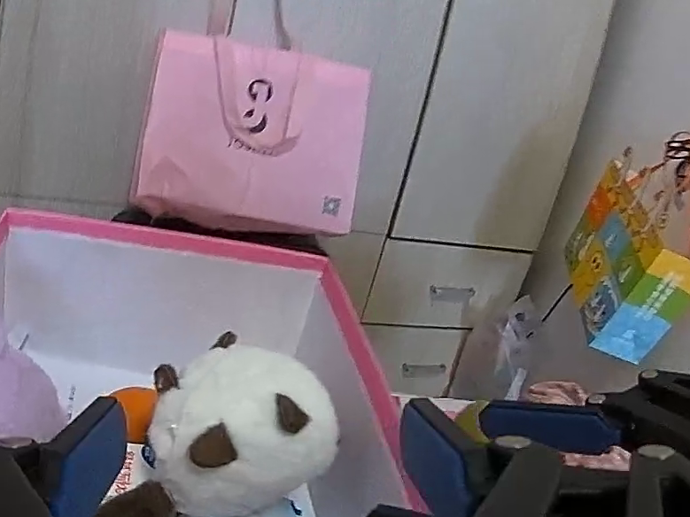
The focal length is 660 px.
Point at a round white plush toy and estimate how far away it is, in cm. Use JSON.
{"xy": [241, 427], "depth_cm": 26.1}
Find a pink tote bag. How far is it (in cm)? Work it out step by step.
Position in the image: (251, 135)
Endpoints: (155, 72), (367, 104)
Apparent size = √((367 − 155)² + (104 − 72)²) = 214 px
Physical size ≈ 31.4 cm
Depth = focal length × physical size ÷ apparent size = 660 × 31.4 ÷ 214 = 96.8 cm
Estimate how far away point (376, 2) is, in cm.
99.2
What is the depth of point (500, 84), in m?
1.093
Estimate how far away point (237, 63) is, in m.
0.931
